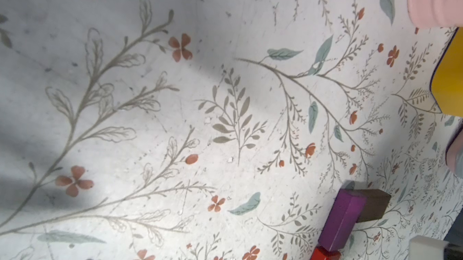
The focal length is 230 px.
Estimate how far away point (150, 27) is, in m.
0.10
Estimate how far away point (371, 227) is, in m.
0.30
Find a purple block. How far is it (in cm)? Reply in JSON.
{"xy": [348, 204], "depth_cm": 22.0}
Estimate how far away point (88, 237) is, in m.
0.12
